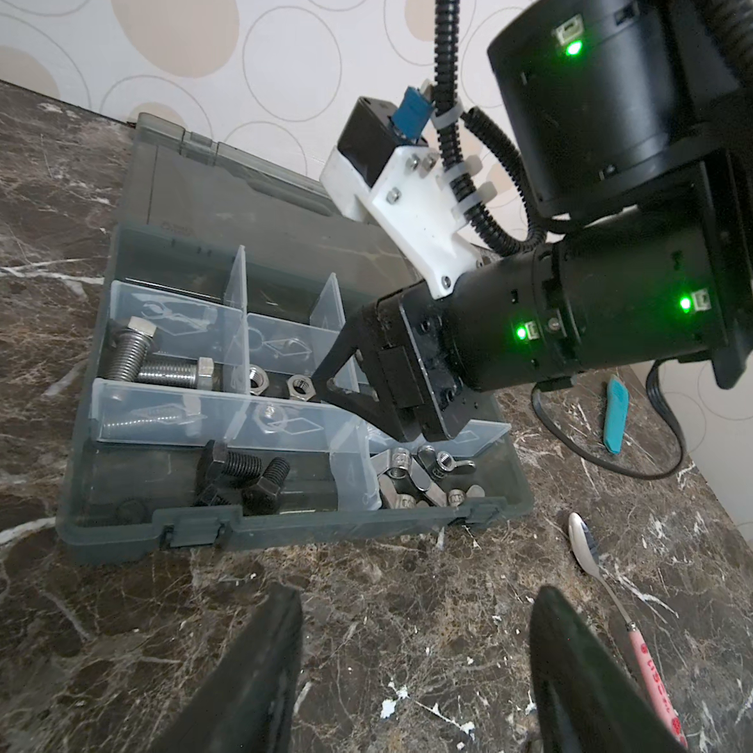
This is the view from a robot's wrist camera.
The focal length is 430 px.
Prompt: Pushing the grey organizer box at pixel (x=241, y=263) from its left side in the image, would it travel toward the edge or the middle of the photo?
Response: the middle

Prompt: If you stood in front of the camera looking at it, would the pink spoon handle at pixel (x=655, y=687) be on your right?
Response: no

